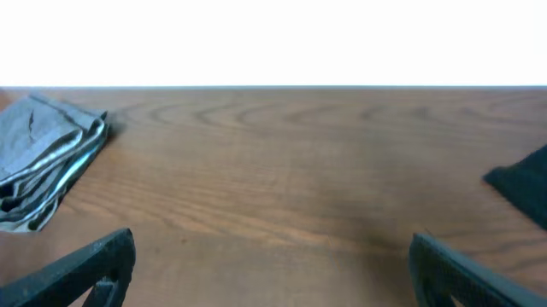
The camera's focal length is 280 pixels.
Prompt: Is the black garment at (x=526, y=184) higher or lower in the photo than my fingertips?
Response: higher

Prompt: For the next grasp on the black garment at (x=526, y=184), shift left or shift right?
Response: right

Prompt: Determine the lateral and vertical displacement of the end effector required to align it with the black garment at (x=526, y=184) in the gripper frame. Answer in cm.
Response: right 33.2; down 11.6

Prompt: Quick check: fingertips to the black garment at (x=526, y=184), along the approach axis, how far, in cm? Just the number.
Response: 24.0

